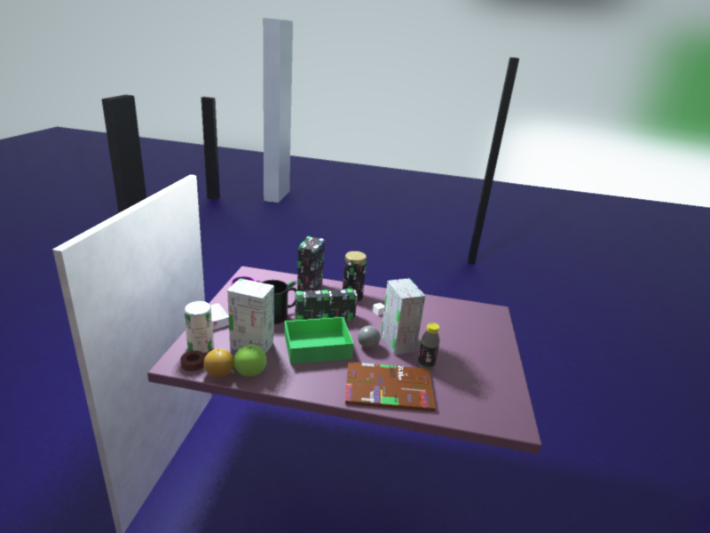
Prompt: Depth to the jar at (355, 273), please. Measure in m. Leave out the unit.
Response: 1.44

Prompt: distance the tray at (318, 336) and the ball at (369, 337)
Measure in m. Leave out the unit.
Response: 0.16

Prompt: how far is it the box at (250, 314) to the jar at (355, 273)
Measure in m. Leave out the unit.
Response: 0.39

